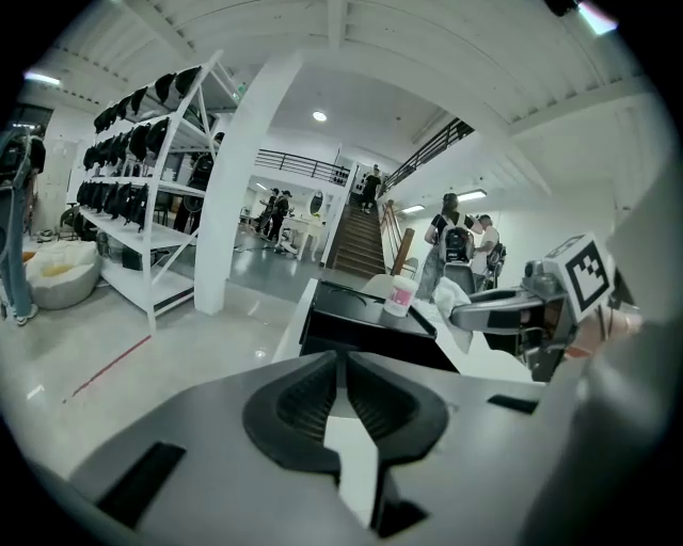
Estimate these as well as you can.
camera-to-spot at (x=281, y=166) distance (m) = 6.07
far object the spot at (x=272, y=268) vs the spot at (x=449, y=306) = spot at (x=272, y=268)
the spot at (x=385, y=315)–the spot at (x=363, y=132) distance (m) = 8.03
